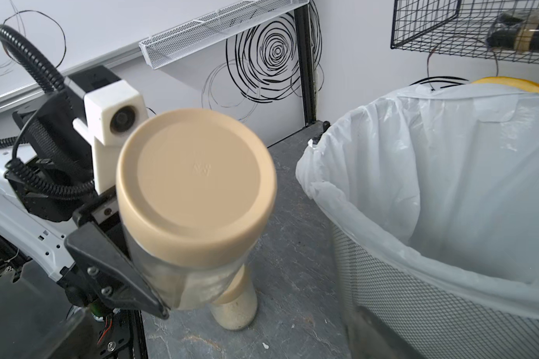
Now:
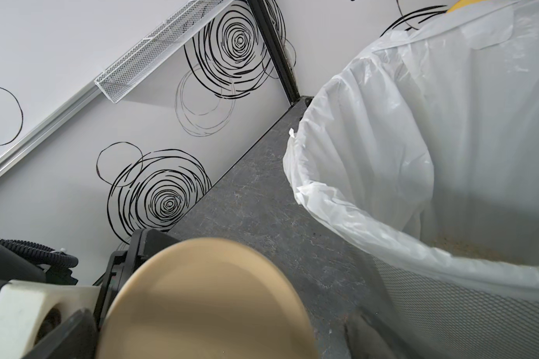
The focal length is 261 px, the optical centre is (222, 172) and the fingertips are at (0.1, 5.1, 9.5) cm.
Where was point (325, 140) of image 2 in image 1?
[339, 155]
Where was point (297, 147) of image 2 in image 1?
[316, 152]
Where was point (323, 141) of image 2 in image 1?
[338, 156]
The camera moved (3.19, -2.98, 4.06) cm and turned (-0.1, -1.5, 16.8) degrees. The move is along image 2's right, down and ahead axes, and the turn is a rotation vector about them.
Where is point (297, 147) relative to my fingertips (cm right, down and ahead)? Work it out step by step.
Match in image 1: (316, 152)
Lens distortion: small
Corrected for the turn = (316, 152) rotated by (0.1, 1.5, -16.8) degrees = (314, 124)
Disparity in y = 124 - 147 = -23 px
Pixels from centre = 124 - 172 = -48 px
Depth = (focal length * move down - pixels from centre * move ahead) / disparity = (261 * (-2.98) - (-48) * 4.06) / (-23) = (-777.78 - (-194.88)) / (-23) = -582.9 / (-23) = 25.3 cm
Right of the camera = (x - centre x) * depth / focal length = (297 - 222) * 25.3 / 261 = 7.3 cm
Down from the camera = (y - centre y) * depth / focal length = (147 - 172) * 25.3 / 261 = -2.4 cm
Offset = (right, down, depth) - fingertips = (7.3, -2.4, 25.3) - (0.1, 5.1, 9.5) = (7.2, -7.5, 15.8) cm
Would closing now pinch that exact spot? no
